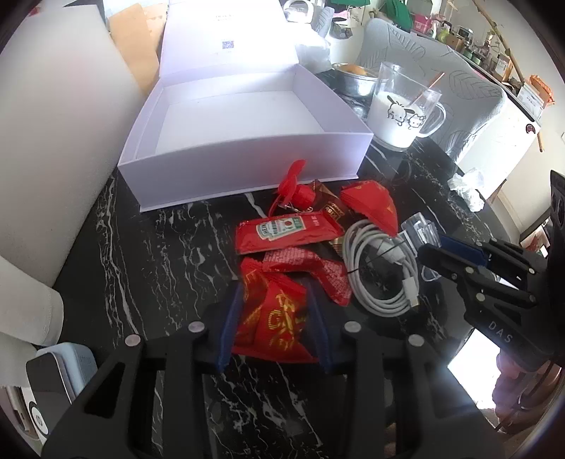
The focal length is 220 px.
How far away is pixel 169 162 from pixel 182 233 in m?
0.06

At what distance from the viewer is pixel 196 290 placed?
0.15 meters

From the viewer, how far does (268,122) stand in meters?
0.26

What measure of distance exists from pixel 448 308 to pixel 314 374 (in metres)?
0.14

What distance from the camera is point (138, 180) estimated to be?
0.15 m

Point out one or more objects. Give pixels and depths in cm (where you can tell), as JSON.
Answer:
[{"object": "open white box", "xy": [247, 170], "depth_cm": 17.7}, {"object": "red envelope", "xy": [371, 201], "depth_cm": 15.0}, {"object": "coiled white cable", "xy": [378, 275]}, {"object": "phone", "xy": [49, 385]}, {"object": "small red fan", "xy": [293, 187], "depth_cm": 15.9}, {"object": "ketchup sachet", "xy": [283, 230], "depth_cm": 15.1}]

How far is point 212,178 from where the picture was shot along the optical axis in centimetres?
17.4

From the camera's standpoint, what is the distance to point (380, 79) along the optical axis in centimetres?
20.1

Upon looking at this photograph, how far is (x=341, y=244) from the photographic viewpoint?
165mm

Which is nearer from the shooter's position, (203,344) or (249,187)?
(203,344)

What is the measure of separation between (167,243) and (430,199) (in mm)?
292

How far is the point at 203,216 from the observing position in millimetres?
183

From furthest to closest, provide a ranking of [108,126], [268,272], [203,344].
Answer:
[108,126] → [268,272] → [203,344]

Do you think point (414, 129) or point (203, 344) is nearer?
point (203, 344)

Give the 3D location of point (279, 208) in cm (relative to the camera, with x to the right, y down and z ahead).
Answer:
(0.4, -1.6, 18.5)

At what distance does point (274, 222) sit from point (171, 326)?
4.24 inches

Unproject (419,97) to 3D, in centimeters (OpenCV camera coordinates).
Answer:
(16.7, -14.9, 17.5)

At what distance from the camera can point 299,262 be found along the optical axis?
0.474 ft
